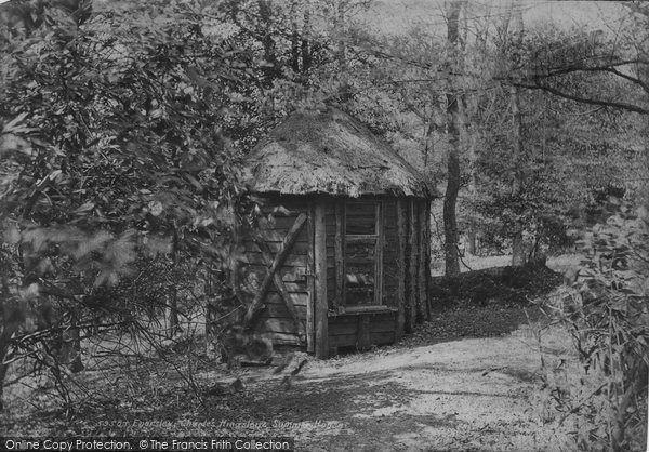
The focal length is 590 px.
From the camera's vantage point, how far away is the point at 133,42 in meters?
2.42

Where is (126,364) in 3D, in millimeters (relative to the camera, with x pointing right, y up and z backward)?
(-963, -674, -2873)

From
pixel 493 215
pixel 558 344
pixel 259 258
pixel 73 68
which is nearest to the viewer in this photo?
pixel 73 68

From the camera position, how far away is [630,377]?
300cm

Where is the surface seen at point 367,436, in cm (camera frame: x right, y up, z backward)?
(24, -120, -338)

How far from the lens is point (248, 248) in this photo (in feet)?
11.1

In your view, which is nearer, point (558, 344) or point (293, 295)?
point (558, 344)

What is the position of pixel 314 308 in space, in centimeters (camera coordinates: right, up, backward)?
(-9, -76, -541)

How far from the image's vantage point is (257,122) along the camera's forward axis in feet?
16.1

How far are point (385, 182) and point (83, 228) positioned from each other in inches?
163

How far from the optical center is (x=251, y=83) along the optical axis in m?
4.28

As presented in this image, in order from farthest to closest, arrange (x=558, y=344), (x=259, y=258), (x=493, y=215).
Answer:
(x=259, y=258) > (x=493, y=215) > (x=558, y=344)

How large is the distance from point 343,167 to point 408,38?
193 centimetres

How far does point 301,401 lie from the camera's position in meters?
3.67

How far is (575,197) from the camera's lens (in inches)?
134

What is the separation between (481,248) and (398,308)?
189cm

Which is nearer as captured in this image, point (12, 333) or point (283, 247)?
point (12, 333)

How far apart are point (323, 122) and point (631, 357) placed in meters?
3.77

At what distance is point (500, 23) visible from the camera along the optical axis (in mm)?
3680

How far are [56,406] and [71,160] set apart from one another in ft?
4.31

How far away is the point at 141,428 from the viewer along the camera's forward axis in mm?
3094

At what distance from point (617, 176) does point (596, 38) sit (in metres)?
0.87

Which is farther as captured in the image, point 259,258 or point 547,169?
point 259,258
